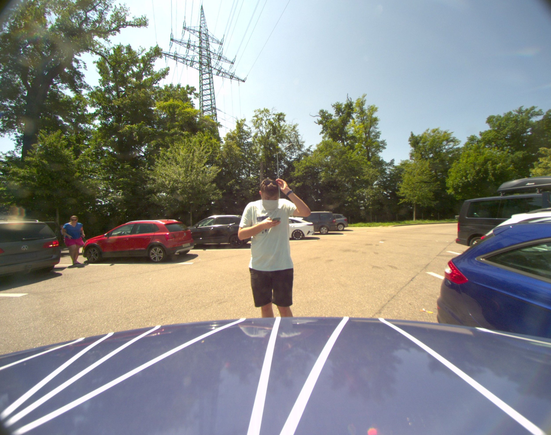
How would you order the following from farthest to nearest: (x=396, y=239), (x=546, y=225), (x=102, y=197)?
1. (x=102, y=197)
2. (x=396, y=239)
3. (x=546, y=225)

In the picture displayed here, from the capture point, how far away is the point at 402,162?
139 feet

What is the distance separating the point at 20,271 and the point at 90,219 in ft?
59.4

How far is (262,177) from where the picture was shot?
84.2 feet

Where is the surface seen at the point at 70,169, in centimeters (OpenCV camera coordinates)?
(-1272, -299, 1269)

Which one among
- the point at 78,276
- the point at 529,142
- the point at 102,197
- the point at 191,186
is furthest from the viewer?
the point at 529,142

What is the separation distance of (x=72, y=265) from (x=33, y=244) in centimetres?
172

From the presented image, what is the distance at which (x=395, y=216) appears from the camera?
34.3m

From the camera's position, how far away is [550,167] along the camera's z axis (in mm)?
13182

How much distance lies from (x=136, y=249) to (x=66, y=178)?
9511 millimetres

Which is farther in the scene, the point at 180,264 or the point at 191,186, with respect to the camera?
the point at 191,186

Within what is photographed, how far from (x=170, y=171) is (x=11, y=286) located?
1291cm

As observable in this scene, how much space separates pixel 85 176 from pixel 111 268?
10000 mm

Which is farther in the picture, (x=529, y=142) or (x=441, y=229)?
(x=529, y=142)

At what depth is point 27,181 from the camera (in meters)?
11.6

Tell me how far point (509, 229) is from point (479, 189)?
2953 cm

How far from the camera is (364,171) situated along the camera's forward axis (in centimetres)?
2821

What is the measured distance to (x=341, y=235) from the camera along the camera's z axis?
1458 cm

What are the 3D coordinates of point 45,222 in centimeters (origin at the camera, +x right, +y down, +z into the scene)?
(-1894, 44, 1693)

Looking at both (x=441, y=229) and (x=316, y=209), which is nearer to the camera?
(x=441, y=229)

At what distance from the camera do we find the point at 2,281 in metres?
4.90

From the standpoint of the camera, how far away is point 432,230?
16.0 m

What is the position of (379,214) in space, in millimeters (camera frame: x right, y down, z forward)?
(18477, -453, 35118)
